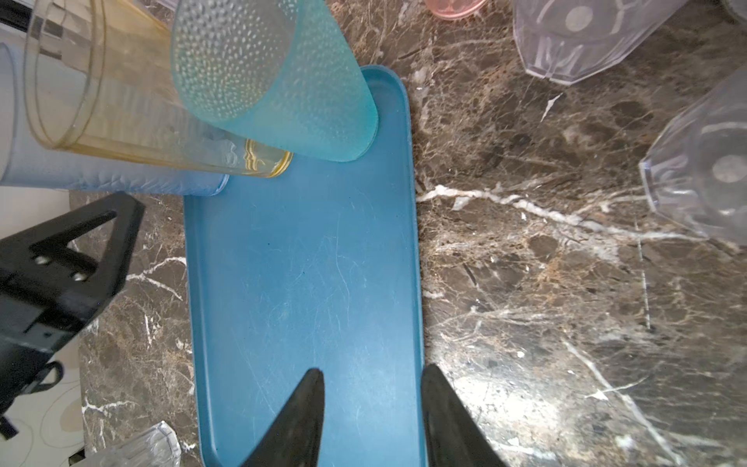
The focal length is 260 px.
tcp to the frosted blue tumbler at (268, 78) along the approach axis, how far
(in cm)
6.4

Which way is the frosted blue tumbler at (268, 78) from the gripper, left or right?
left

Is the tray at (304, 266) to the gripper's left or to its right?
left

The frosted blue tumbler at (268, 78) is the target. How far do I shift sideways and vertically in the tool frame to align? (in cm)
4.2 to the left, 9.2 up

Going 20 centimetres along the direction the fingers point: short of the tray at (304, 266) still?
no

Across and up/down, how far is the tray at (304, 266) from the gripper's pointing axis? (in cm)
6.1 to the left, 4.9 down

